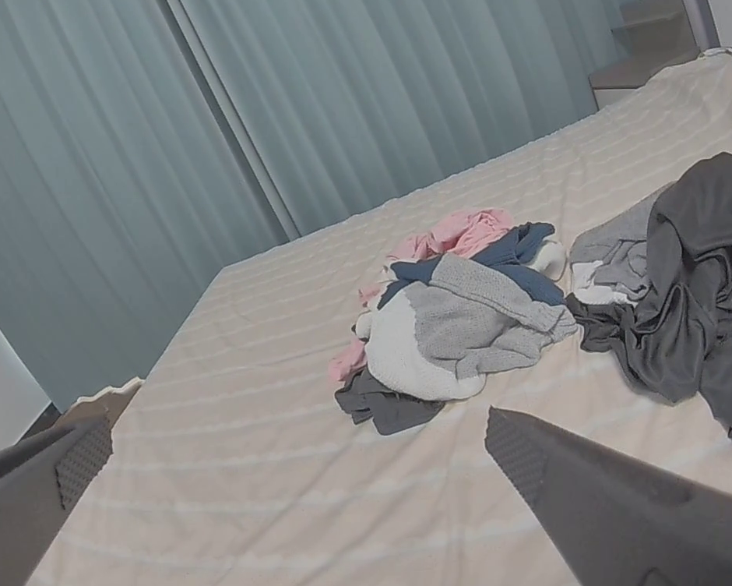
[request] How far does the camera sit from the spot at <190, 65>? Give it in millimetres. Answer in JSON.
[reply] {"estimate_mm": 1196}
[request] I'd like the distance from the camera to the spot at <466, 132>. Give it in millimetres. Answer in JSON.
[reply] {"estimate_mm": 1420}
[request] The spot at <18, 115> is how far from the camera? Give it in millimetres. Answer in JSON.
[reply] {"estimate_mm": 1156}
[request] What distance is the spot at <497, 33> from the camera at? Give it in millimetres. Answer in JSON.
[reply] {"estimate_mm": 1270}
[request] Depth to the spot at <251, 286>, please. Give it in millimetres. Answer in JSON.
[reply] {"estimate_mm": 1132}
[request] Say the depth of the spot at <294, 157>. Give it in millimetres. Answer in JSON.
[reply] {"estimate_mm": 1387}
[request] What's the z-distance of the spot at <413, 403> from the camera? Give it in millimetres. Answer in JSON.
[reply] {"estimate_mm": 509}
